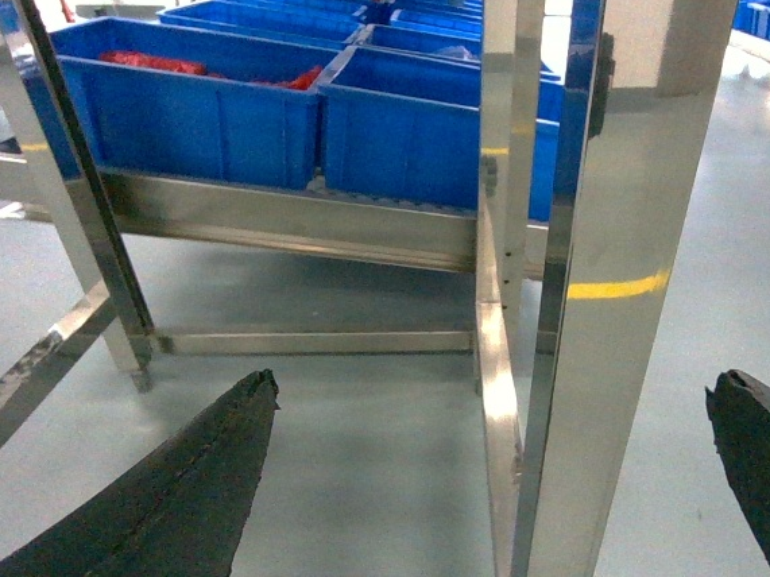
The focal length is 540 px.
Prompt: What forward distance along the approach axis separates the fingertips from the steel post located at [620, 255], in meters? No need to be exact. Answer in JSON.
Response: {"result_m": 0.09}

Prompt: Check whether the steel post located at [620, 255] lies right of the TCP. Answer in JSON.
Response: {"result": true}

